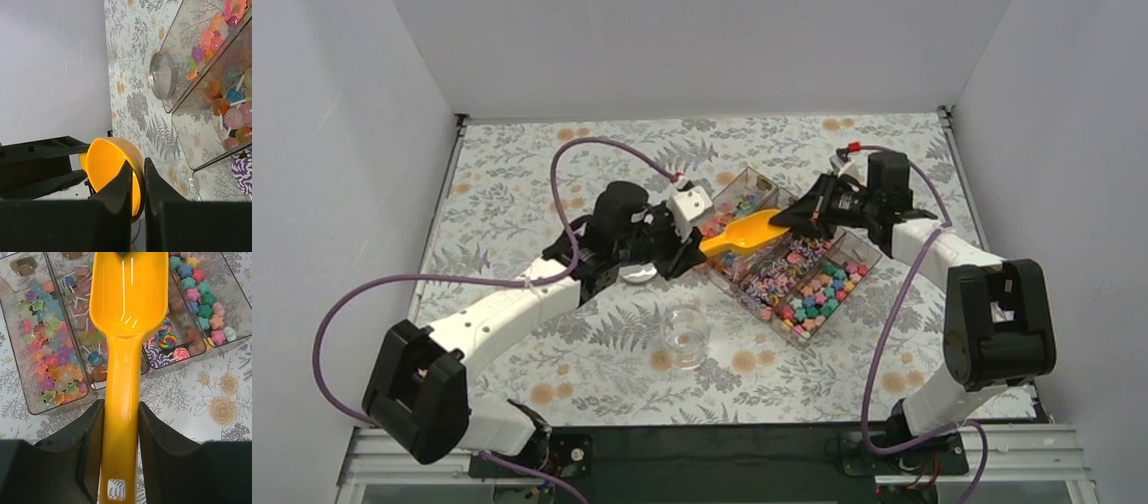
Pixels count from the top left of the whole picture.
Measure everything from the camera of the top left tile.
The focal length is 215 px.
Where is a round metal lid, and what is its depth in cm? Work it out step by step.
Pixel: (162, 74)
Edges: (162, 52), (162, 99)
Apparent size = 99 - 52 = 47 px
Actual size: about 8.7 cm
Distance from the camera = focal length * actual size / apparent size = 215 * 8.7 / 47 = 39.8 cm
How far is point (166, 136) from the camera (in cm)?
43.8
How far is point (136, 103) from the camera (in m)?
0.563
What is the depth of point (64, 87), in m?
0.779
